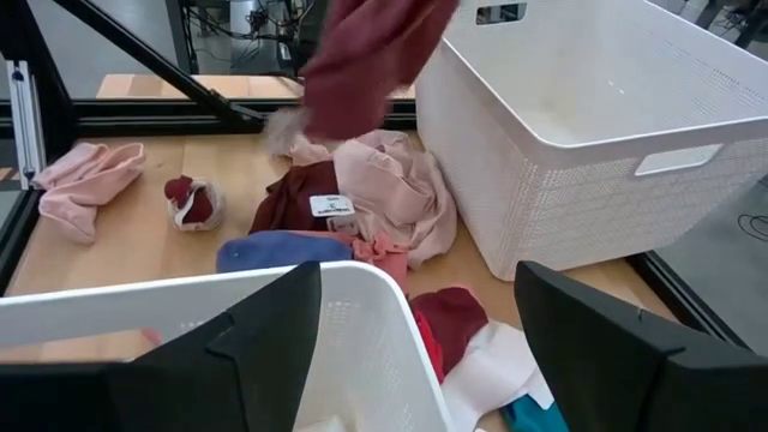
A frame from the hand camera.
left or right from the gripper to the small white sewn label at pixel (330, 207) ... Left
fingertip approach distance the small white sewn label at pixel (330, 207) ... 333 millimetres
